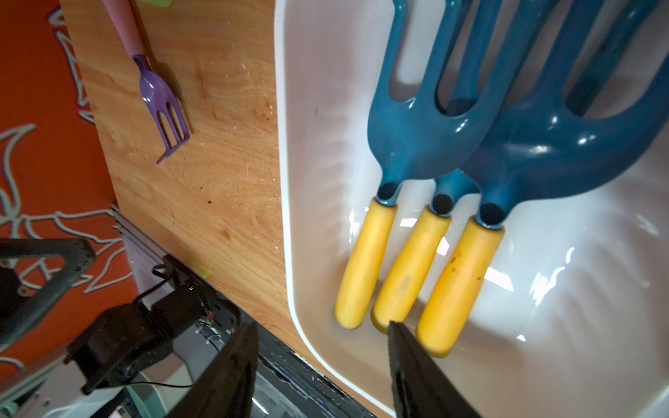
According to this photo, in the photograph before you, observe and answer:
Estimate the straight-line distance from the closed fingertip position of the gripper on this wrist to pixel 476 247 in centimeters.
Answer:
8.7

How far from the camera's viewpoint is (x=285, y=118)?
0.398 ft

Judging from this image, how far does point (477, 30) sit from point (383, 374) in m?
0.195

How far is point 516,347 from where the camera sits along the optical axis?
6.29 inches

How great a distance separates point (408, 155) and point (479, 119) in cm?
3.8

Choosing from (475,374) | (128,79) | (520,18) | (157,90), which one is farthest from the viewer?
(128,79)

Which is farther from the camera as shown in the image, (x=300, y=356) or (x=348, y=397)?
(x=300, y=356)

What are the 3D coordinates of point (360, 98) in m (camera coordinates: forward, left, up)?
(0.158, -0.023, 0.067)

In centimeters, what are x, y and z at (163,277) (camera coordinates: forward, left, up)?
(42.3, 29.6, -12.4)

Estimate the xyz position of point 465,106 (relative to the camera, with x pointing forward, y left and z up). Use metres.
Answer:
(0.111, -0.065, 0.043)

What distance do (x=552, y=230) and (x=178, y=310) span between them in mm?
445

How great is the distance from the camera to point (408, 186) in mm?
162

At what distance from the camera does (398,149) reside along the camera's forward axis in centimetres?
13.6

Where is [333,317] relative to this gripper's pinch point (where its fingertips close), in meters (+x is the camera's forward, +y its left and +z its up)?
(0.094, -0.004, -0.035)

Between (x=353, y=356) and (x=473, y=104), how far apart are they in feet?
0.558

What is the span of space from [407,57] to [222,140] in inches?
7.89

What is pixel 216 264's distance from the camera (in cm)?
35.1

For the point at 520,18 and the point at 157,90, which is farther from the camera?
the point at 157,90

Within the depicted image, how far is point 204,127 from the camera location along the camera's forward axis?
10.39 inches

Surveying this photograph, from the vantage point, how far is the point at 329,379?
0.297 meters

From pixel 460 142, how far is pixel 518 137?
0.074ft

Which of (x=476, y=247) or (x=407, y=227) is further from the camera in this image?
(x=407, y=227)

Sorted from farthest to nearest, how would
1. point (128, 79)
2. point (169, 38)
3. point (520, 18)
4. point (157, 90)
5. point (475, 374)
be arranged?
point (128, 79) → point (157, 90) → point (169, 38) → point (475, 374) → point (520, 18)

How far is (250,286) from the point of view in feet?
1.053

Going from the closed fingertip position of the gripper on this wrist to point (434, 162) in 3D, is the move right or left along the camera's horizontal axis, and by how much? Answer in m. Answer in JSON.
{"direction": "right", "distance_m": 0.056}

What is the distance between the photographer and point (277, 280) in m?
0.283

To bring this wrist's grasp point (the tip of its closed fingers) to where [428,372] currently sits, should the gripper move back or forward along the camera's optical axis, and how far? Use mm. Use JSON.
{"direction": "back", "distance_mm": 28}
